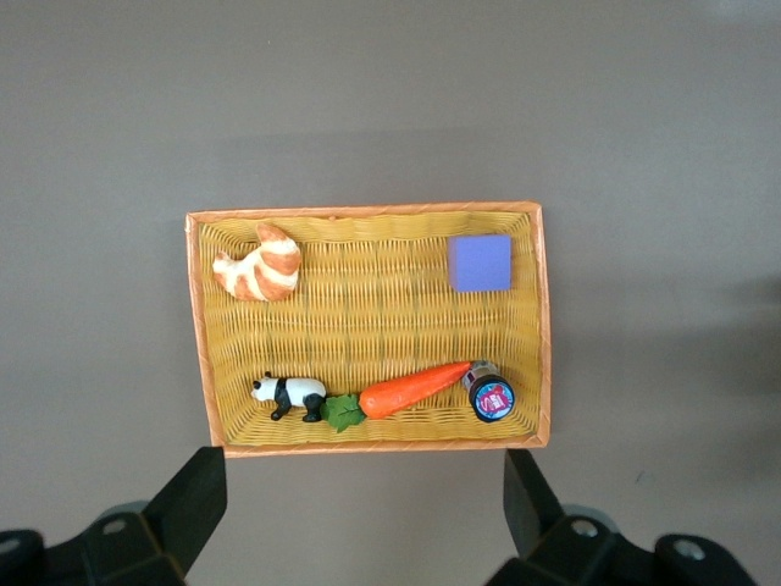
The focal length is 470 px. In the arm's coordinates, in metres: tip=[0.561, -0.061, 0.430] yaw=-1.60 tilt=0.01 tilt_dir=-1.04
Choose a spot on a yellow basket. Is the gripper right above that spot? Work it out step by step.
Yellow basket: pixel (372, 314)
Going straight down, the gripper lands at: (382, 320)
Error right in the image: about -0.012 m
Error up in the image: about 0.008 m
Image right, in the arm's axes = (cos(yaw), sin(yaw)) = (cos(-1.60), sin(-1.60)) = (-0.029, -1.000)
Image up, in the arm's axes = (-sin(yaw), cos(yaw)) = (1.000, -0.029)
Move = error right * image right + error up * image up = -0.012 * (-0.029, -1.000) + 0.008 * (1.000, -0.029) = (0.008, 0.012) m
Goal = tip + move = (0.561, -0.061) + (0.008, 0.012) = (0.569, -0.049) m
Length of the move = sqrt(0.008^2 + 0.012^2) = 0.014 m
Lined up (within 0.02 m)? 0.014 < 0.02, so yes
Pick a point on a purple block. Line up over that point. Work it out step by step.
Purple block: pixel (478, 259)
Going straight down, the gripper lands at: (382, 320)
Error right in the image: about 0.109 m
Error up in the image: about 0.073 m
Image right, in the arm's axes = (cos(yaw), sin(yaw)) = (cos(-1.60), sin(-1.60)) = (-0.029, -1.000)
Image up, in the arm's axes = (-sin(yaw), cos(yaw)) = (1.000, -0.029)
Move = error right * image right + error up * image up = 0.109 * (-0.029, -1.000) + 0.073 * (1.000, -0.029) = (0.070, -0.111) m
Goal = tip + move = (0.561, -0.061) + (0.070, -0.111) = (0.631, -0.172) m
Length of the move = sqrt(0.070^2 + (-0.111)^2) = 0.131 m
Lined up before the move (within 0.02 m)? 0.131 >= 0.02, so no
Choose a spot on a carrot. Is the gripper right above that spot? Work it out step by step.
Carrot: pixel (386, 397)
Going straight down, the gripper lands at: (382, 320)
Error right in the image: about 0.003 m
Error up in the image: about -0.090 m
Image right, in the arm's axes = (cos(yaw), sin(yaw)) = (cos(-1.60), sin(-1.60)) = (-0.029, -1.000)
Image up, in the arm's axes = (-sin(yaw), cos(yaw)) = (1.000, -0.029)
Move = error right * image right + error up * image up = 0.003 * (-0.029, -1.000) + (-0.090) * (1.000, -0.029) = (-0.090, 0.000) m
Goal = tip + move = (0.561, -0.061) + (-0.090, 0.000) = (0.471, -0.061) m
Length of the move = sqrt((-0.090)^2 + 0.000^2) = 0.090 m
Lined up (within 0.02 m)? 0.090 >= 0.02, so no
